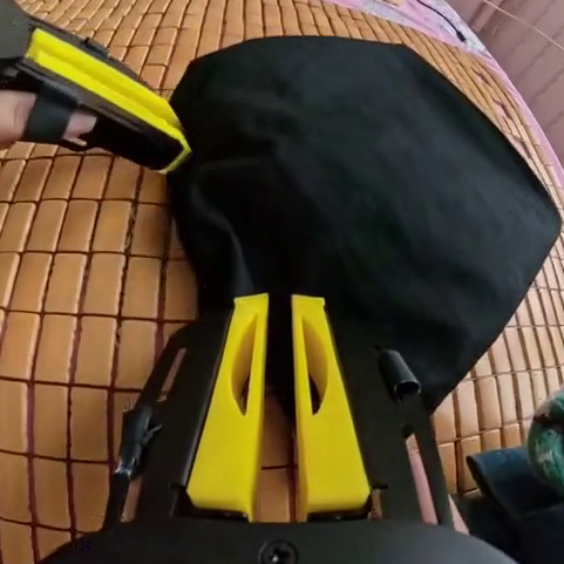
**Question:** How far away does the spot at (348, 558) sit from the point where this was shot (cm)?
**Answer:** 4.1 cm

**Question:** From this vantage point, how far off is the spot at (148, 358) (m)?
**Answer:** 0.159 m

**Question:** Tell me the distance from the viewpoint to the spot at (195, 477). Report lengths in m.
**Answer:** 0.060 m

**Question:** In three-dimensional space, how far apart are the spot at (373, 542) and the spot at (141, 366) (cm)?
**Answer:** 14.3 cm

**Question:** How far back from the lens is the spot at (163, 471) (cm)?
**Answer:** 6.0 cm

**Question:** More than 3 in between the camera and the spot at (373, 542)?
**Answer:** no

